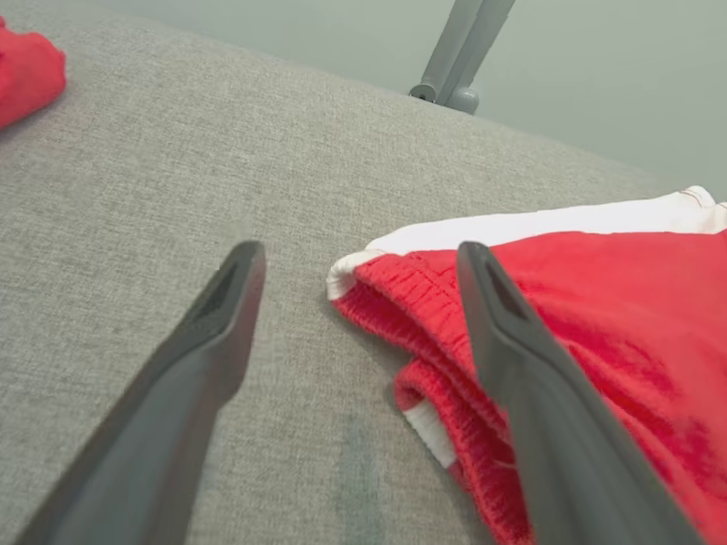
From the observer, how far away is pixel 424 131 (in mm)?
275

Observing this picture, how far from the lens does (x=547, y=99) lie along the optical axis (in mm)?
629

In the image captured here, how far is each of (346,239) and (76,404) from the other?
0.110 meters

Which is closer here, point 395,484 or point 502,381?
point 502,381

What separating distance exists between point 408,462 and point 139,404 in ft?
0.334

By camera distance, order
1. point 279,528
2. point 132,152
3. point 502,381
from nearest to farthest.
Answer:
point 502,381 < point 279,528 < point 132,152

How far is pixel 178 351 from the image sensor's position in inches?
3.07

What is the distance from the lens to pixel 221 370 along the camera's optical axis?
0.270 ft

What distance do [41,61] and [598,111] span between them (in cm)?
65.3

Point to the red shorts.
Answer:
[705, 337]

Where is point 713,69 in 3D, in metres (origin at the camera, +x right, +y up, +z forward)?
(0.445, 0.257, 0.600)

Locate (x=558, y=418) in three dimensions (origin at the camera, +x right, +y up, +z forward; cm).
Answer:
(2.8, -2.1, 7.4)

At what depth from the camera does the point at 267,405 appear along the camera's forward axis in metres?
0.148

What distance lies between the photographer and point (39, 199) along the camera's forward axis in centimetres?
16.4

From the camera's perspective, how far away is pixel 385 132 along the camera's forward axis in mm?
261

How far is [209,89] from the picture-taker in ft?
0.774

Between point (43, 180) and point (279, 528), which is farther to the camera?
point (43, 180)

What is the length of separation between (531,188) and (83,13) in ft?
0.868
